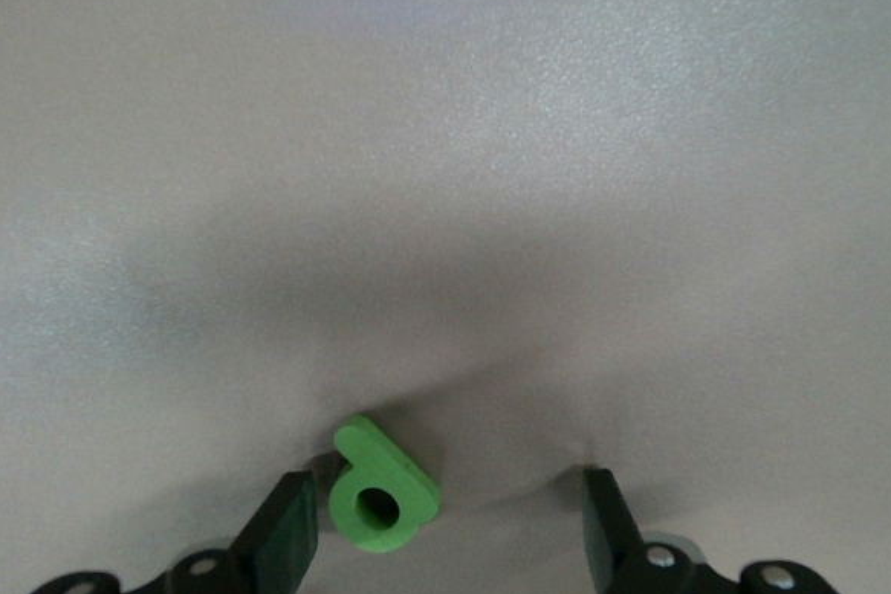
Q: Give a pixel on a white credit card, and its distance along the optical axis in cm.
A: Not in frame.
Q: At which pixel can you see a green letter, and how far away, in cm?
A: (381, 487), 14 centimeters
